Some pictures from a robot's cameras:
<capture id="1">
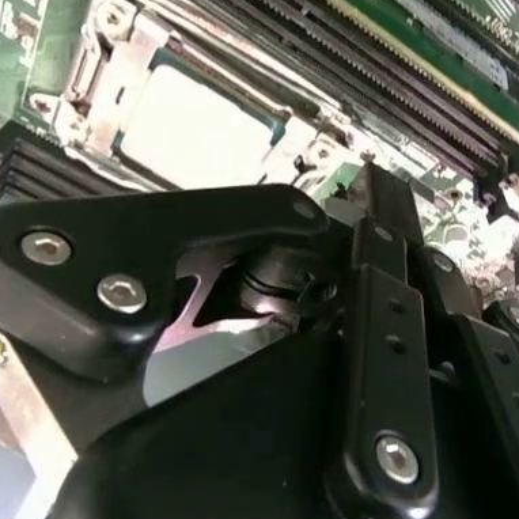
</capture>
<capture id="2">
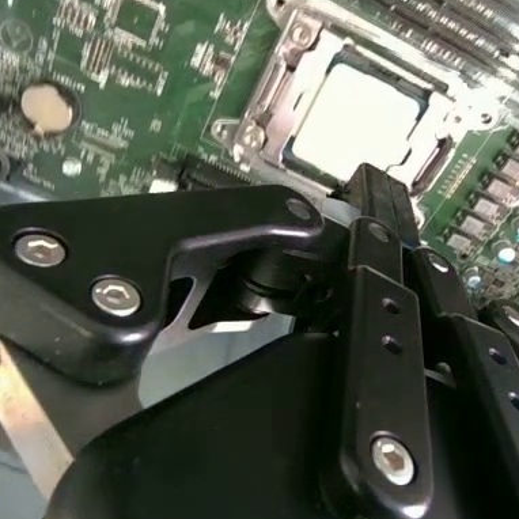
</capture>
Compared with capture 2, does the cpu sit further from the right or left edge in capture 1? right
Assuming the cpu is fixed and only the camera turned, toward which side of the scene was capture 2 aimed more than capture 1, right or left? left
